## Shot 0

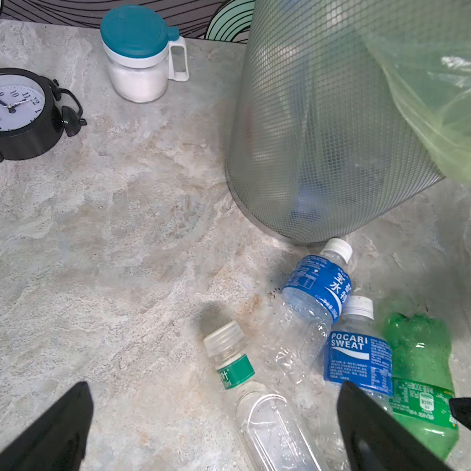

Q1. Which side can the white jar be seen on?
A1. Left

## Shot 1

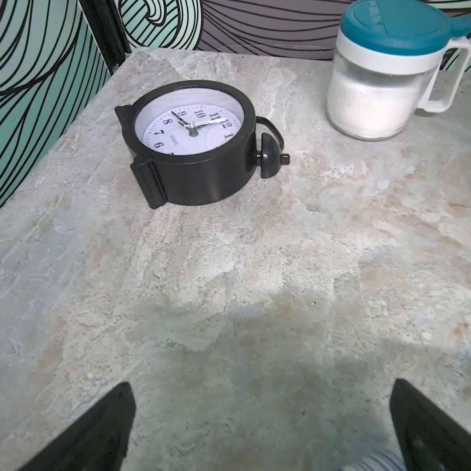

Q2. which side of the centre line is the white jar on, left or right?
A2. Right

